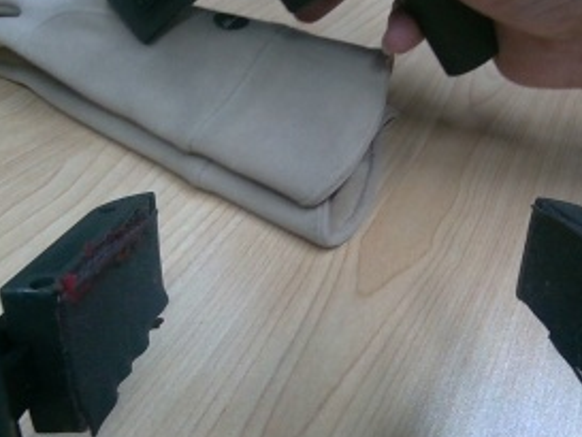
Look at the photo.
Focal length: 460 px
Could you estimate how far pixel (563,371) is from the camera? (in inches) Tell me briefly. About 5.2 inches.
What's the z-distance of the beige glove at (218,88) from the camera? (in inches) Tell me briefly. I'd estimate 7.1 inches.
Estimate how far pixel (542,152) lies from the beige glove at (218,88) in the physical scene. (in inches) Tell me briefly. roughly 5.6 inches
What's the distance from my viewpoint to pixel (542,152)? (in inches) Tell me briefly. That's 7.9 inches.
